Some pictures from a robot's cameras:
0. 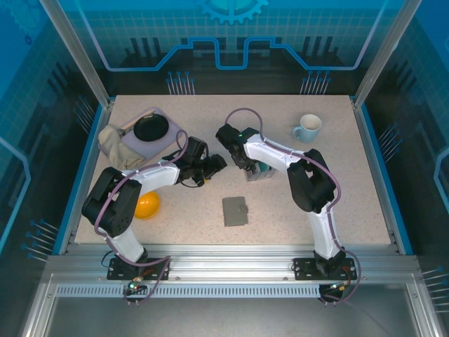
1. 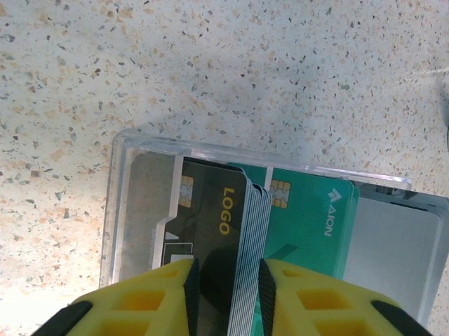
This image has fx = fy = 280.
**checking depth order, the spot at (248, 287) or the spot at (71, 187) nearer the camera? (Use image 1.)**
The spot at (248, 287)

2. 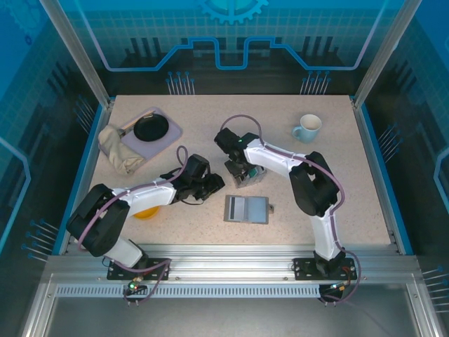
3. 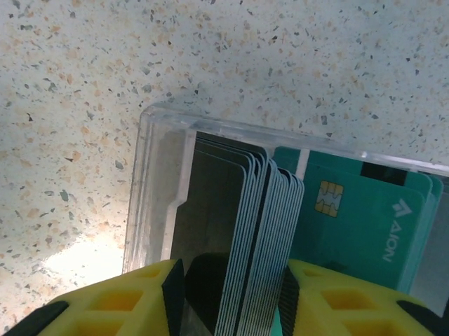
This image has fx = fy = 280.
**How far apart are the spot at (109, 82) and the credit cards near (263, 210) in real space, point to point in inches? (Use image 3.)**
3.3 inches

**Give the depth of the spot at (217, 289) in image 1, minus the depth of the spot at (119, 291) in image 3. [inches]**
0.9 inches

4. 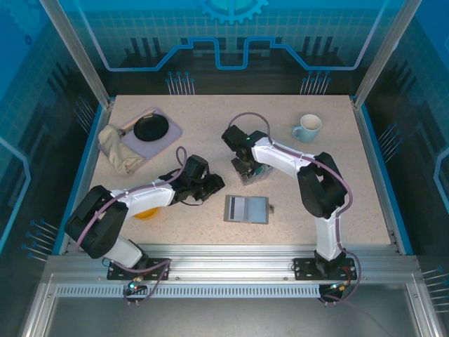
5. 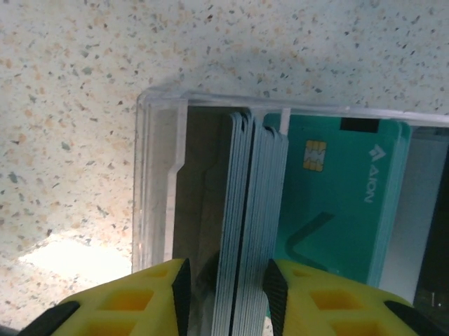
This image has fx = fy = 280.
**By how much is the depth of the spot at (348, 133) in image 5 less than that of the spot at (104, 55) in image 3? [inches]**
0.8 inches

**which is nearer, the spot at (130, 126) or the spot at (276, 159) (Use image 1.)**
The spot at (130, 126)

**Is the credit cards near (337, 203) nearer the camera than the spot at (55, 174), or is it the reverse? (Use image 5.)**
The credit cards near (337, 203)

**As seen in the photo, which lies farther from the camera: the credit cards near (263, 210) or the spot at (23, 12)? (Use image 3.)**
The spot at (23, 12)

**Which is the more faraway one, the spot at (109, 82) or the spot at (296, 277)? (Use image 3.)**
The spot at (109, 82)

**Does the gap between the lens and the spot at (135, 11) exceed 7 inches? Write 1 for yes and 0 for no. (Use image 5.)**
0

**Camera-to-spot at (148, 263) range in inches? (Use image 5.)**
5.6 inches

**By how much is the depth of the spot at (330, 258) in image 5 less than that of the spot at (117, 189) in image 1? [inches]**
1.4 inches

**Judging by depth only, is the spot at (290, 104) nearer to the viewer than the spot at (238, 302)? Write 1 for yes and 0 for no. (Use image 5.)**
0

